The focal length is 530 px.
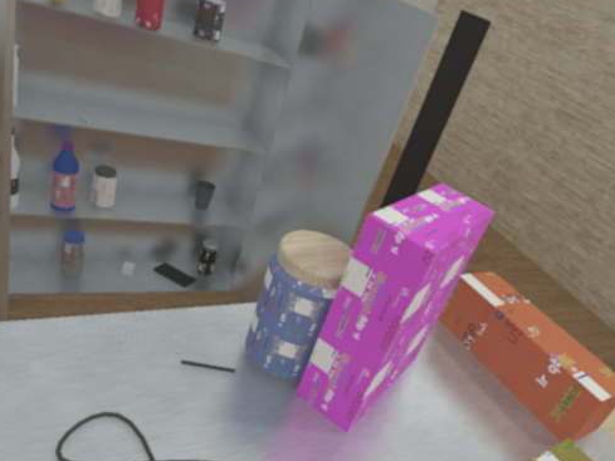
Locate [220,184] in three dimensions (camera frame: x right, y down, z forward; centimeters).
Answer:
(-31.1, -16.7, 197.6)

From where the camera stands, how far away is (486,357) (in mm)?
610

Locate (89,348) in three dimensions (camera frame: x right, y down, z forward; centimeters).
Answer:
(-18.6, 10.3, 46.8)

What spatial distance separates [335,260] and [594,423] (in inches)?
13.76

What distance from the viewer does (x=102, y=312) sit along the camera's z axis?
174.2 cm

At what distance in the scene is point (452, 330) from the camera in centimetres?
65.4

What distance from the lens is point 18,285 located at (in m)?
1.73

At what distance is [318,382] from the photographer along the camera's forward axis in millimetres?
465

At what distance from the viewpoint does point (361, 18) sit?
4.745 ft

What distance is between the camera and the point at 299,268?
0.44 meters

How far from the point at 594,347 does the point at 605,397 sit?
233.8 centimetres

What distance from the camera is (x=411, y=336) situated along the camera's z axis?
0.48 m

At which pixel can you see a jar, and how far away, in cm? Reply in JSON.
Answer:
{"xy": [296, 302], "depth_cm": 45.3}
